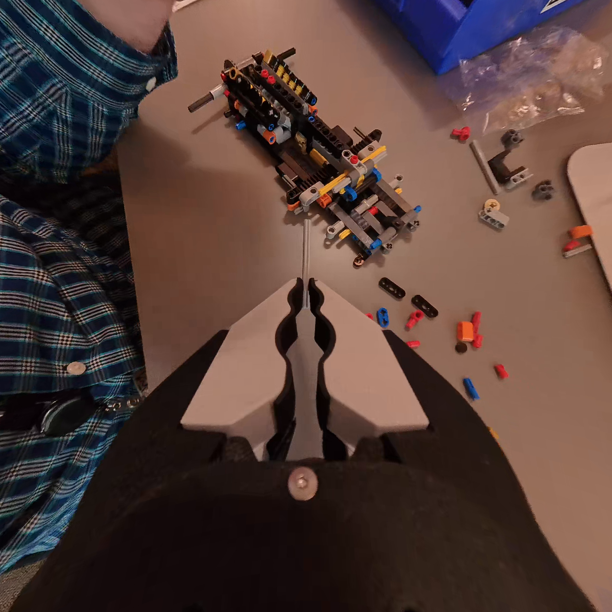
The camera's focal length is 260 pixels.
The distance from the camera to the table at (x=205, y=231) is 21.8 cm.
In this image, the depth of the thin grey axle rod at (x=305, y=251) is roughly 15.4 cm.
The estimated depth of the surface at (x=263, y=351) from the camera is 8.5 cm.
Comparing how far the surface at (x=382, y=307) and the surface at (x=462, y=126) are from the camera, the farther is the surface at (x=462, y=126).
